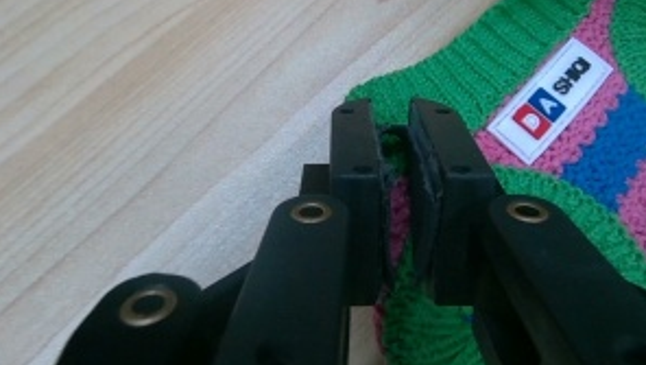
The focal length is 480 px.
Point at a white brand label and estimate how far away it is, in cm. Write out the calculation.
Pixel: (546, 103)
Endpoints: (531, 81), (570, 119)
Span in the image = √((570 - 531)² + (119 - 81)²) = 54 px
Actual span ≈ 1.4 cm
Distance from the camera = focal length × actual span / span in the image = 480 × 1.4 / 54 = 12.4 cm
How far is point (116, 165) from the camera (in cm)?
12.4
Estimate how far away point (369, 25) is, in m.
0.145
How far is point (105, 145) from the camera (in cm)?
12.7
